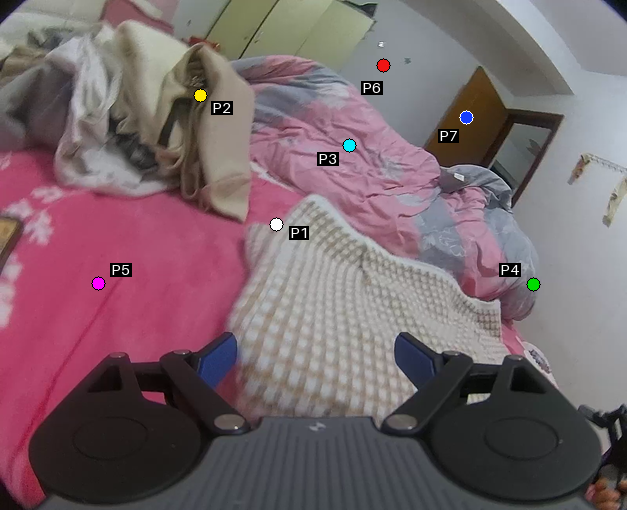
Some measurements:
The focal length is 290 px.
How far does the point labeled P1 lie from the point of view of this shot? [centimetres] 48.4 cm
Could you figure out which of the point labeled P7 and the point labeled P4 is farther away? the point labeled P7
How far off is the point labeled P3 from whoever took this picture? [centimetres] 87.3 cm
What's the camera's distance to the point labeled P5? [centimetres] 17.5 cm
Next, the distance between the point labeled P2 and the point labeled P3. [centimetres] 62.8 cm
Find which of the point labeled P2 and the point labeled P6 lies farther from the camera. the point labeled P6
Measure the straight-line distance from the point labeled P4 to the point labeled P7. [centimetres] 207.1 cm
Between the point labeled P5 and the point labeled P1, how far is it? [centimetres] 33.5 cm
